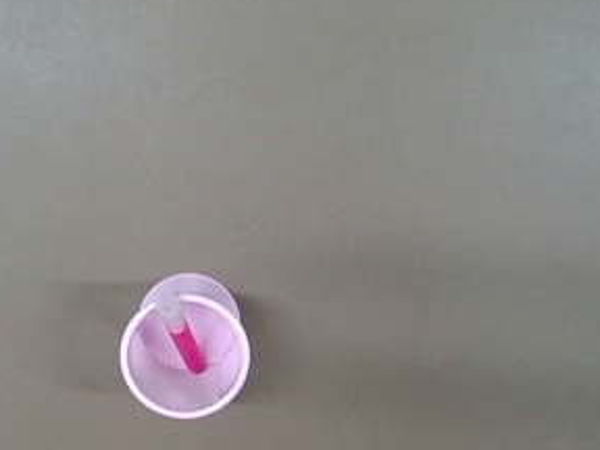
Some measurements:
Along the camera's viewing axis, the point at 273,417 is 66.7 cm out.
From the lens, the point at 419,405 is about 67.9 cm away.
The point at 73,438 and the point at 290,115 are 32.0 cm apart.
